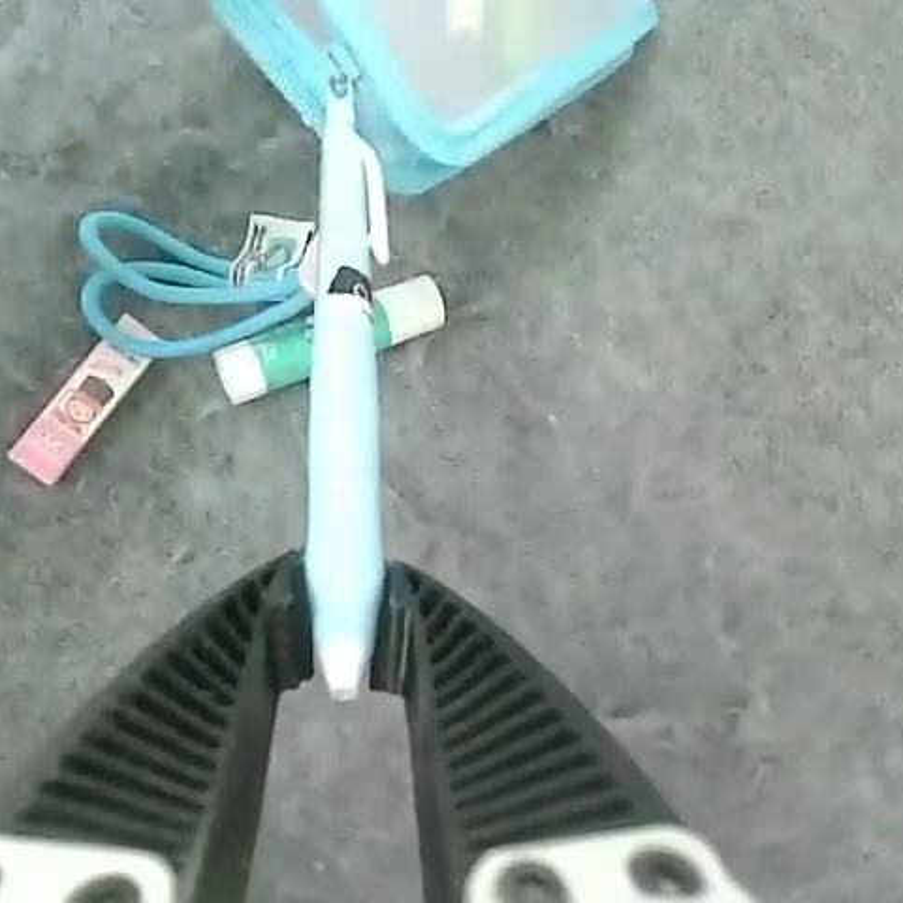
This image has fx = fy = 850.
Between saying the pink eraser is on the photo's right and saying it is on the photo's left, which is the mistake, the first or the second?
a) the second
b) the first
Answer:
b
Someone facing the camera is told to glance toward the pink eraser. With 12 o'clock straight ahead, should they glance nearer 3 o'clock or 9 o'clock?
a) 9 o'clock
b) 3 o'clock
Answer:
b
